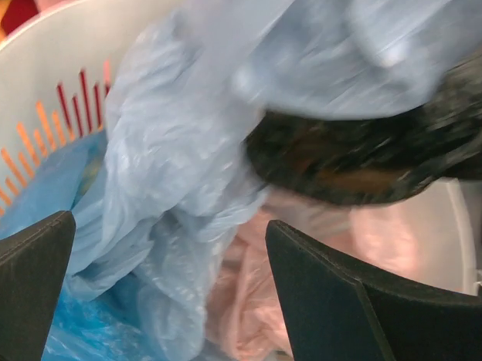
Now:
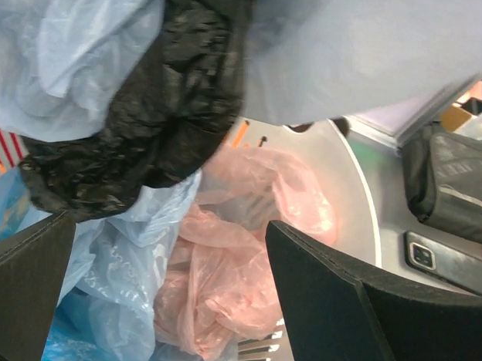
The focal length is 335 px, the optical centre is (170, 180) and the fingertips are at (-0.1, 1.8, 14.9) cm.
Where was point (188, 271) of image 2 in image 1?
[238, 271]
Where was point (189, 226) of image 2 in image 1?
[247, 226]
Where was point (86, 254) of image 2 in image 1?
[145, 240]
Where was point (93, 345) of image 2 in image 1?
[138, 331]
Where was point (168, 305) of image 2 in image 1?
[212, 299]
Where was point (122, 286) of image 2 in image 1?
[178, 282]
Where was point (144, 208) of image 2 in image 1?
[210, 204]
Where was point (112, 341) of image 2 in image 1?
[158, 332]
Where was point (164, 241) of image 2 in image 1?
[222, 240]
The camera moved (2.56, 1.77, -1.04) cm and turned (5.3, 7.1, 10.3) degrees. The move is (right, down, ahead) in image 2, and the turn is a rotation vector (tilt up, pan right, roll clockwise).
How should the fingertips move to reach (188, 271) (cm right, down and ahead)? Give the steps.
Match in image 1: (238, 271)
Lens distortion: small
Corrected for the turn = (238, 271) rotated by (-5.3, -7.1, -10.3) degrees = (215, 293)
Disparity in x = 215 − 188 = 27 px
Pixels from centre = 215 − 170 = 45 px
Depth = (focal length × move right − pixels from centre × move ahead) ÷ disparity = (335 × 2.56 − 45 × (-1.04)) ÷ 27 = (857.6 − (-46.8)) ÷ 27 = 904.4 ÷ 27 = 33.5 cm
Right of the camera = (x − centre x) × depth ÷ focal length = (188 − 170) × 33.5 ÷ 335 = 1.8 cm
Down from the camera = (y − centre y) × depth ÷ focal length = (271 − 180) × 33.5 ÷ 335 = 9.1 cm
From the fingertips = (right, down, depth) − fingertips = (1.8, 9.1, 33.5) − (-0.1, 1.8, 14.9) = (1.9, 7.3, 18.6) cm
Is that point where the fingertips would close? no
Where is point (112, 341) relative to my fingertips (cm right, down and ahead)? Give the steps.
Match in image 1: (158, 332)
Lens distortion: small
Corrected for the turn = (158, 332) rotated by (-5.3, -7.1, -10.3) degrees = (147, 376)
Disparity in x = 147 − 112 = 35 px
Pixels from centre = 147 − 170 = -23 px
Depth = (focal length × move right − pixels from centre × move ahead) ÷ disparity = (335 × 2.56 − (-23) × (-1.04)) ÷ 35 = (857.6 − 23.92) ÷ 35 = 833.68 ÷ 35 = 23.8 cm
Right of the camera ≈ -4.2 cm
Down from the camera ≈ 11.6 cm
From the fingertips = (right, down, depth) − fingertips = (-4.2, 11.6, 23.8) − (-0.1, 1.8, 14.9) = (-4.1, 9.8, 8.9) cm
Is that point where the fingertips would close? no
